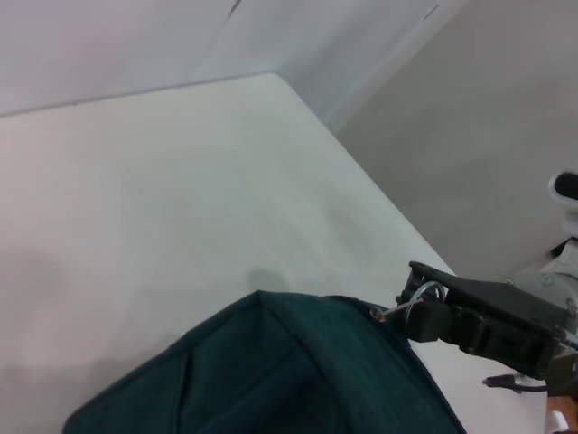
<question>Find the distance between the spot at [45, 24] and the spot at [438, 129].
A: 128.3 cm B: 213.1 cm</question>
<answer>A</answer>
<question>Of the spot at [368, 22] and the spot at [444, 370], which is a longer way from the camera?
A: the spot at [444, 370] B: the spot at [368, 22]</question>
<answer>B</answer>
<question>From this vantage point, how far off is the spot at [356, 40]?
A: 93.1 cm B: 56.2 cm</question>
<answer>A</answer>
<question>Let me check the distance from the spot at [356, 40] to the spot at [368, 22].
A: 15.4 cm B: 8.4 cm C: 4.6 cm</question>
<answer>C</answer>
<question>What is the depth value of the spot at [438, 129]?
A: 150.9 cm B: 83.1 cm C: 45.7 cm</question>
<answer>A</answer>
